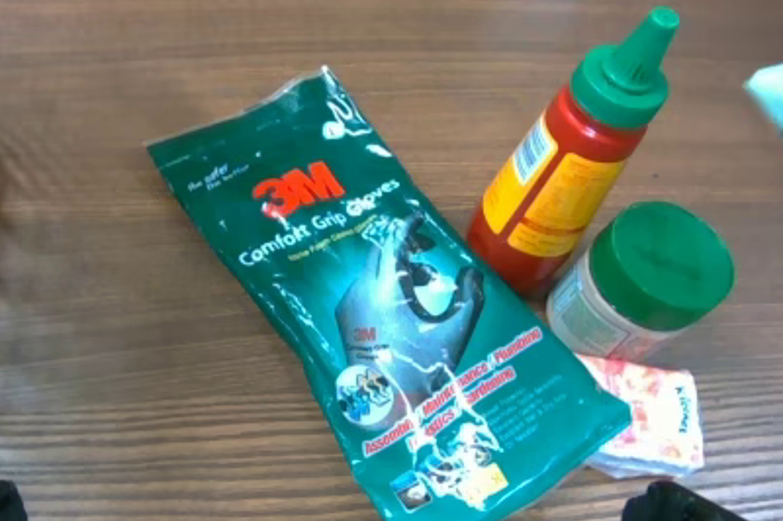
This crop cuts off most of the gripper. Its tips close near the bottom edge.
I need to know whether the small jar is less than 60 centimeters from the hand's fingertips.
[A] No
[B] Yes

[B] Yes

does the gripper need to shift left to line up with the packet at (466, 408)
[A] Yes
[B] No

[B] No

Approach-axis distance from fingertips to the packet at (466, 408), please.
[A] 33 centimeters
[B] 19 centimeters

[B] 19 centimeters

